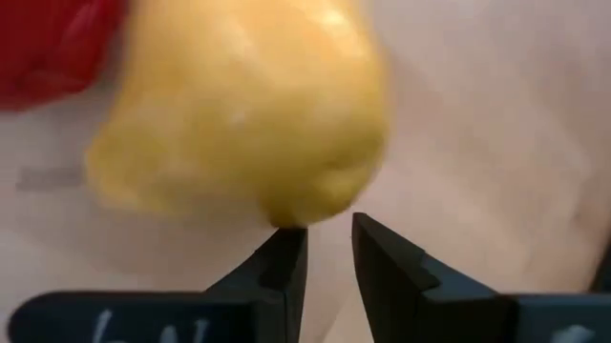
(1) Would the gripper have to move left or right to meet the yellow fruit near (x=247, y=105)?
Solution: left
